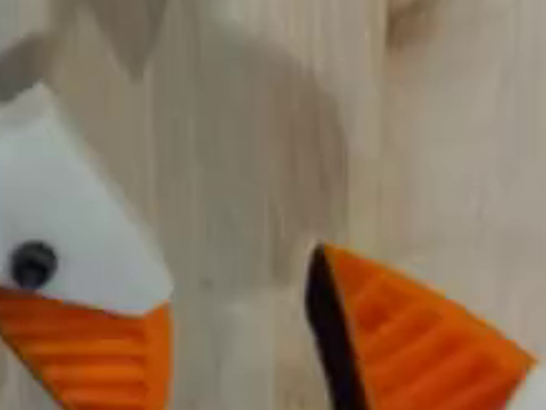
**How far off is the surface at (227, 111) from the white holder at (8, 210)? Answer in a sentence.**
In the real scene, the white holder at (8, 210) and the surface at (227, 111) are separated by 19.6 cm, point to point.

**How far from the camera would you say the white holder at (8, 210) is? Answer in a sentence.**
The z-distance from the camera to the white holder at (8, 210) is 18.2 cm.

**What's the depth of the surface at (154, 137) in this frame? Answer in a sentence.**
The camera is separated from the surface at (154, 137) by 36.8 cm.

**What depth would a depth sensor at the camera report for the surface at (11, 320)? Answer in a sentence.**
The scene depth at the surface at (11, 320) is 20.4 cm.

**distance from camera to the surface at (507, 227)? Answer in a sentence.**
In camera coordinates, the surface at (507, 227) has a depth of 40.8 cm.

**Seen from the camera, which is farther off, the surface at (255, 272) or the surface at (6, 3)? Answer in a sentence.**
Given the surface at (255, 272) and the surface at (6, 3), the farther one from the lens is the surface at (255, 272).

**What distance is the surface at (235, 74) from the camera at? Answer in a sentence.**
The picture puts the surface at (235, 74) at a depth of 36.7 cm.

